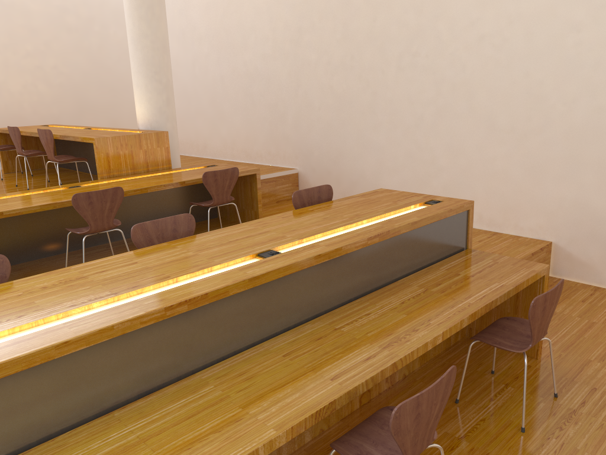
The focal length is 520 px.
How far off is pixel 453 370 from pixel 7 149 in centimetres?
655

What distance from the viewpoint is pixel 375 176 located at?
5.77 meters

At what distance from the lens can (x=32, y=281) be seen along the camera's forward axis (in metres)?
2.23

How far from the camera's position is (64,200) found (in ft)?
12.9

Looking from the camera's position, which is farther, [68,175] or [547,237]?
[68,175]

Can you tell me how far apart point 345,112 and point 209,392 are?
4.47 meters

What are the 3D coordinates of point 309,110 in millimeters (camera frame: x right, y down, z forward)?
(74, -1400, 6287)

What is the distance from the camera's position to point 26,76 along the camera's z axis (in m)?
7.61

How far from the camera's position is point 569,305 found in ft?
13.0

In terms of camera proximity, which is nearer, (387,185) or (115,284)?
(115,284)

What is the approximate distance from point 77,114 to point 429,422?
7889 millimetres

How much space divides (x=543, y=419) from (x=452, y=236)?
116 centimetres

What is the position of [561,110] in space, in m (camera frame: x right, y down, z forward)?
(2.10, -0.95, 4.25)

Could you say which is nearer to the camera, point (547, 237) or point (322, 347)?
point (322, 347)

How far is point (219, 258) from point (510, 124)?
3233 mm

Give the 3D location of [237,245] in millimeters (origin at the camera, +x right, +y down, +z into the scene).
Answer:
(-331, 91, 2634)

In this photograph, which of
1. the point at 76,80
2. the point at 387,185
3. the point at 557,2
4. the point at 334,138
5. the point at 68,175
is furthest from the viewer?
the point at 76,80

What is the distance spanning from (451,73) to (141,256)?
3560mm

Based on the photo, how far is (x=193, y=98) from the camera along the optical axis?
26.2ft

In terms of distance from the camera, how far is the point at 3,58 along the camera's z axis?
737cm

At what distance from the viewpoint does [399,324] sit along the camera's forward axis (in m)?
2.41

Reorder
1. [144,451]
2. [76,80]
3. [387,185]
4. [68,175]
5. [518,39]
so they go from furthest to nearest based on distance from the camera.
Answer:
[76,80]
[68,175]
[387,185]
[518,39]
[144,451]

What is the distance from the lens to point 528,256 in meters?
4.21
